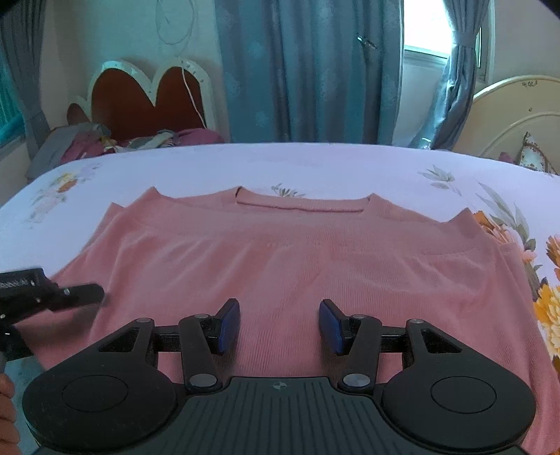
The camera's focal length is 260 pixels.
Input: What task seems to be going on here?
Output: Handling or folding a cloth item
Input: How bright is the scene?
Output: Well lit, with daylight from windows
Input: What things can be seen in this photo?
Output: A pink cloth item on a floral sheet, black gripper parts, blue curtains, windows and a red-brown headboard with a pale border.
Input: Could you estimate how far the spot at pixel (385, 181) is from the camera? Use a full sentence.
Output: The camera sees the spot at pixel (385, 181) at a depth of 33.7 cm.
